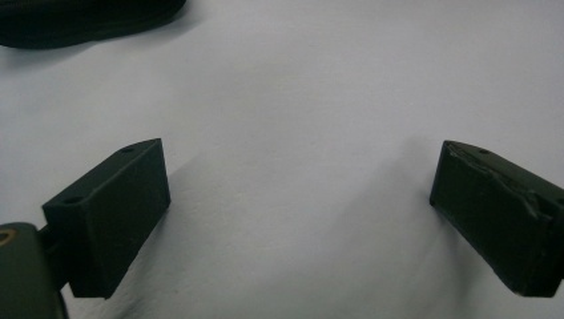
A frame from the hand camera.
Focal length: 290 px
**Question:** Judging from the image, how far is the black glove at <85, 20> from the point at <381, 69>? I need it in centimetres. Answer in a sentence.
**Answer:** The 3D distance between the black glove at <85, 20> and the point at <381, 69> comes to 13.2 cm.

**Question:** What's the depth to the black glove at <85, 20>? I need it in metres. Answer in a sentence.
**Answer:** Looking through the camera, the black glove at <85, 20> is about 0.127 m away.

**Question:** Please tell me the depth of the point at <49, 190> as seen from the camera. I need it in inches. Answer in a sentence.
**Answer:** The distance between the lens and the point at <49, 190> is 3.9 in.

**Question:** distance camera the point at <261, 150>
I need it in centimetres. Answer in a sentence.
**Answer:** The point at <261, 150> sits 10.7 cm from the camera.

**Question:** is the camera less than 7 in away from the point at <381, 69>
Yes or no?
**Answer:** Yes

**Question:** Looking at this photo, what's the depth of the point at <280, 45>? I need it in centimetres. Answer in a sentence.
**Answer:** The point at <280, 45> is at a depth of 12.9 cm.

